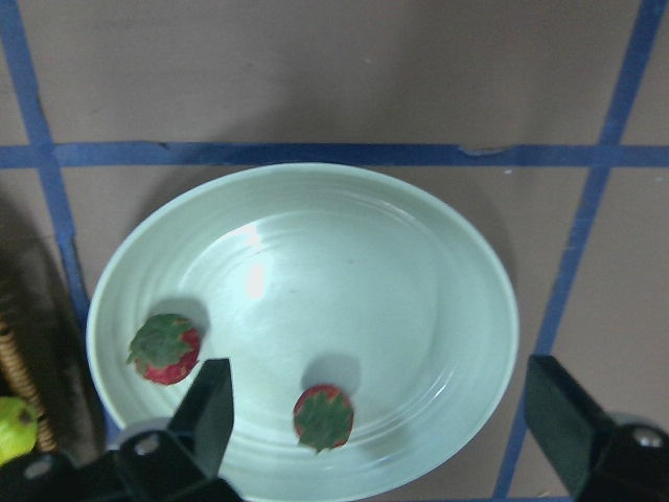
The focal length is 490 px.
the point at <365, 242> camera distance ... 21.6 cm
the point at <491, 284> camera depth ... 21.5 cm
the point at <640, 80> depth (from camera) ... 19.4 cm
